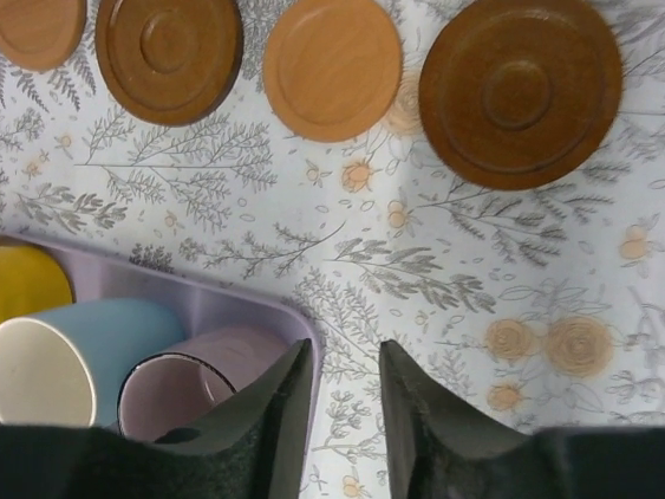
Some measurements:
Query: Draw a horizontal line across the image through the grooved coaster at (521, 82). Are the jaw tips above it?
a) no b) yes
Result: a
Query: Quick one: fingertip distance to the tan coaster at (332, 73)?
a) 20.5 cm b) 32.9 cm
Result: a
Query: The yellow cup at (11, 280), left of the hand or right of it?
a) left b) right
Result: a
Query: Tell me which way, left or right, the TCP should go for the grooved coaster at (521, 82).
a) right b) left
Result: a
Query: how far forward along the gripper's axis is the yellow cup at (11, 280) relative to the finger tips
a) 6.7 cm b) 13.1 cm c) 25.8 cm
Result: b
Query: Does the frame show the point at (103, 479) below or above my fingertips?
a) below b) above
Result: a
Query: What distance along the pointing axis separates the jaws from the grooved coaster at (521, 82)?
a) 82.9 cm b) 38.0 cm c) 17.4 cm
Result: c
